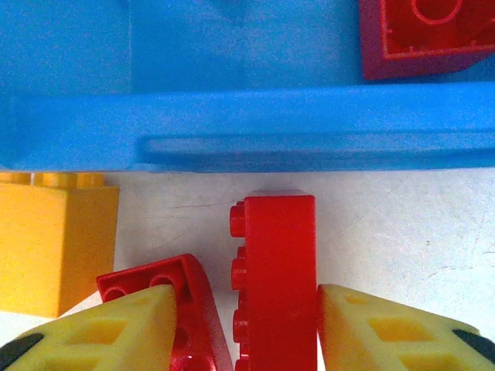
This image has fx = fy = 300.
1. Measuring sideways from the yellow brick near column 57, row 229, which edge of the frame, right or left, could a ruler reach only in the longest distance?
right
2. Which way could the yellow brick near column 57, row 229 slide in the image and risk hitting the red lego near column 274, row 270, right or left?
right
